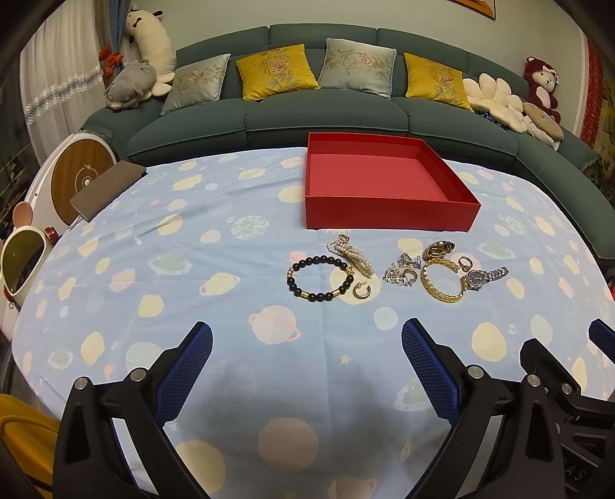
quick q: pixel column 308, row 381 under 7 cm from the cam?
Nope.
